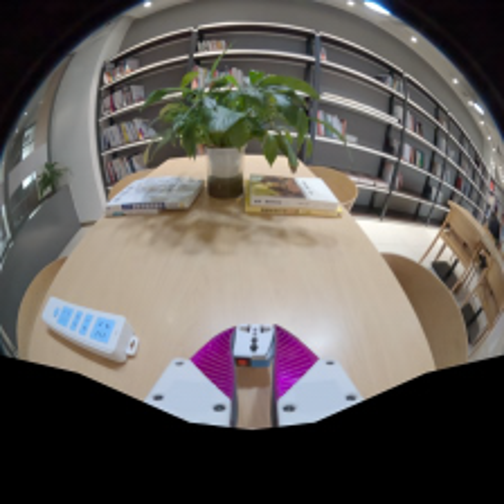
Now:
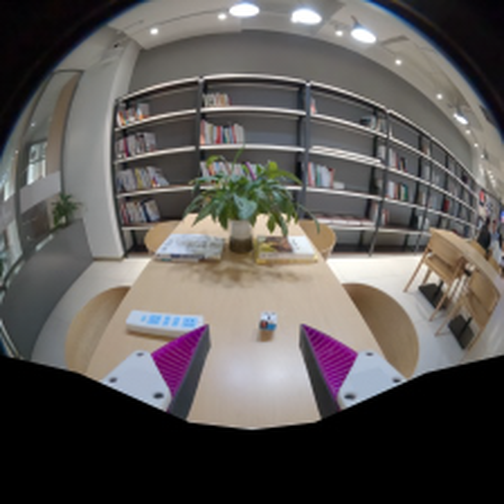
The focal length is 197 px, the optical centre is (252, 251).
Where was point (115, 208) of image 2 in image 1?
[100, 167]
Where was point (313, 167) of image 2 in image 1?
[323, 116]
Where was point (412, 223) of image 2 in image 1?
[426, 193]
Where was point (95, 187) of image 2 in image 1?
[80, 149]
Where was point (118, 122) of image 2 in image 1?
[104, 81]
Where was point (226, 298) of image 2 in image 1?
[182, 274]
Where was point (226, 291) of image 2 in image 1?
[185, 261]
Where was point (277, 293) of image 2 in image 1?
[279, 267]
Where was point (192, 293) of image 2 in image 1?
[132, 265]
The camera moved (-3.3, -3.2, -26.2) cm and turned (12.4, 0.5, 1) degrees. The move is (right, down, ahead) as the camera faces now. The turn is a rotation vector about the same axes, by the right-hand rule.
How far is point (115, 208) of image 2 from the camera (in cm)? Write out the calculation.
Match in image 1: (100, 167)
Lens distortion: too large to triangulate
Depth ~ 186.7 cm
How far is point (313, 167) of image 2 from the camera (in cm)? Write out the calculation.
Match in image 1: (323, 116)
Lens distortion: too large to triangulate
Depth ~ 195.4 cm
